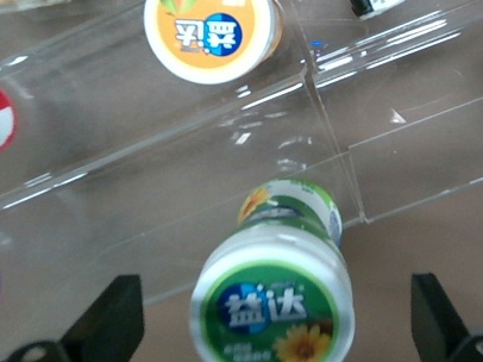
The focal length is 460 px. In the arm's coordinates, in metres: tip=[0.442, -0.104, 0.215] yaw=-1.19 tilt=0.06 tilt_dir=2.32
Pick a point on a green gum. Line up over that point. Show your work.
Green gum: pixel (271, 301)
Going straight down, the gripper lands at: (281, 278)
Gap right in the image: about -0.003 m
Gap up in the image: about -0.004 m
Image right, in the arm's axes = (cos(yaw), sin(yaw)) = (cos(-1.19), sin(-1.19)) = (0.372, -0.928)
Image up, in the arm's axes = (-sin(yaw), cos(yaw)) = (0.928, 0.372)
Move = gap right * image right + gap up * image up = -0.003 * (0.372, -0.928) + (-0.004) * (0.928, 0.372) = (-0.005, 0.001) m
New position = tip + move = (0.442, -0.104) + (-0.005, 0.001) = (0.437, -0.103) m
Distance to move = sqrt((-0.005)^2 + 0.001^2) = 0.005 m
Already lined up (within 0.02 m)? 0.005 < 0.02, so yes
